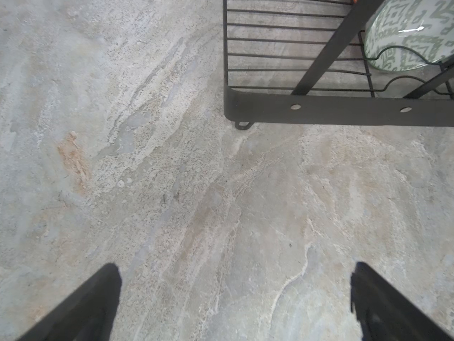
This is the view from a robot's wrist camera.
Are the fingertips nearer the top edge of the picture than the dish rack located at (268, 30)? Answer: No
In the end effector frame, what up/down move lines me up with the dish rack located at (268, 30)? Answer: Up 6.6 centimetres
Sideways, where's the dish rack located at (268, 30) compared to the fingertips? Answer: Right 3.8 centimetres
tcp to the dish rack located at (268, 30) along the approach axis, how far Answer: About 24.1 centimetres
